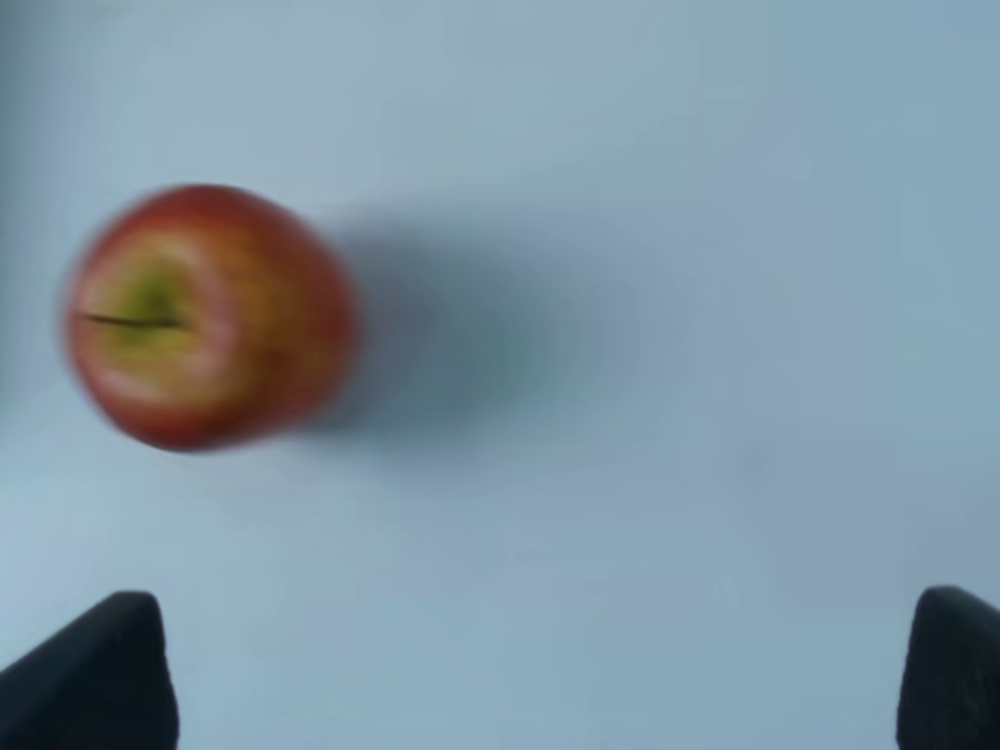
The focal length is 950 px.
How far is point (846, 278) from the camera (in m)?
0.306
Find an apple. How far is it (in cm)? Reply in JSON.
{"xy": [213, 327], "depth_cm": 25.4}
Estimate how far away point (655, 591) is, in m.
0.311
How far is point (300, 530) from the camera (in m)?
0.329
